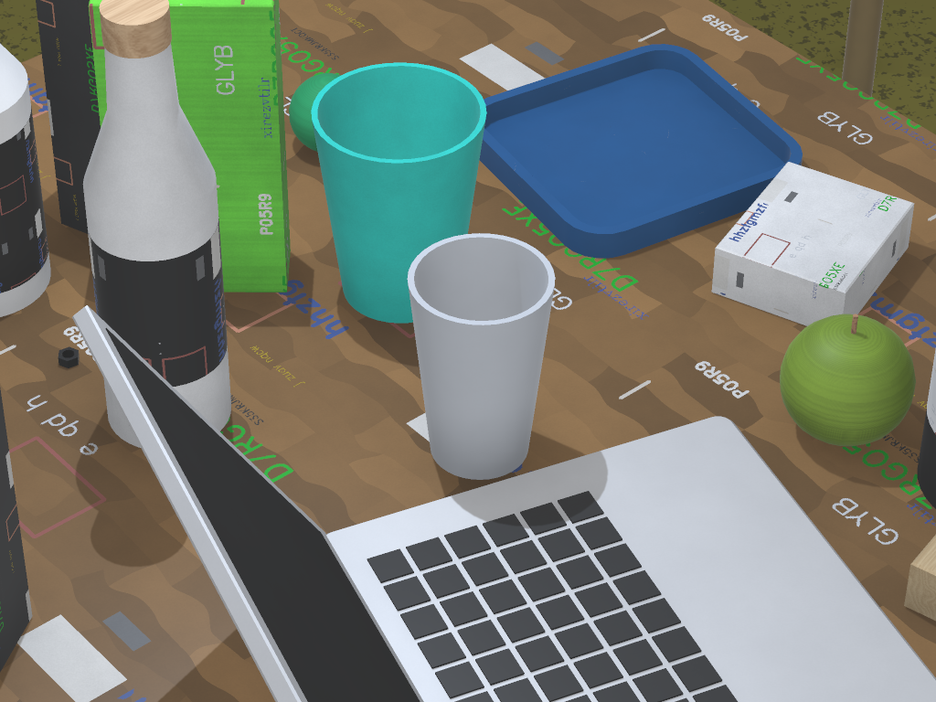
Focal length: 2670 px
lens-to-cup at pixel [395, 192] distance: 1.28 m
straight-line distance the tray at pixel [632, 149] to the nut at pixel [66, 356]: 0.34 m
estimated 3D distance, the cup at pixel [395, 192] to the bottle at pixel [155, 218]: 0.14 m
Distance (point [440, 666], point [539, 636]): 0.05 m
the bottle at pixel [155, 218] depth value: 1.19 m
